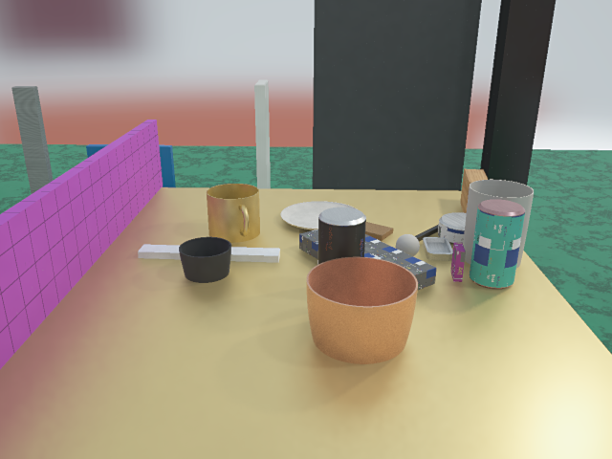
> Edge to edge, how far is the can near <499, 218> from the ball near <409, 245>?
9.2 cm
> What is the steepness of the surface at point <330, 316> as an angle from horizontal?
87 deg
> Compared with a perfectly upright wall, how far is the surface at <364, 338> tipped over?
6 deg
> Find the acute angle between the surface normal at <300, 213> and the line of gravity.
2 deg
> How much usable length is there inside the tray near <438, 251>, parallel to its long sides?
6.4 cm
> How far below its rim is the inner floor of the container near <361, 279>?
7.3 cm
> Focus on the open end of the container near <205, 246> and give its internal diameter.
7.6 cm
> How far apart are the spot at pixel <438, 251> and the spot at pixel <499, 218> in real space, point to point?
17.6 cm
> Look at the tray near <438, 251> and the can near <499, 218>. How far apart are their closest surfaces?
5.2 cm
